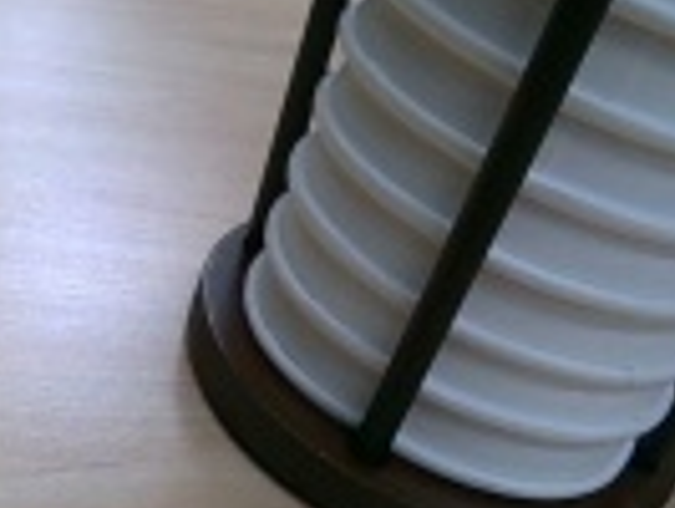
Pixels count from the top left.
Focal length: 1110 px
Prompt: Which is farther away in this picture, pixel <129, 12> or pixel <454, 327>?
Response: Pixel <129, 12>, by depth.

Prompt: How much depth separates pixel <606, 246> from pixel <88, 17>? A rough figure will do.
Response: Pixel <88, 17> sits 19 centimetres further back.

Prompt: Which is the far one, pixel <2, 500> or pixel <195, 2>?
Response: Pixel <195, 2> is the more distant one.

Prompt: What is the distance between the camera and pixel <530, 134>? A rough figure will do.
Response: 17 centimetres, roughly.

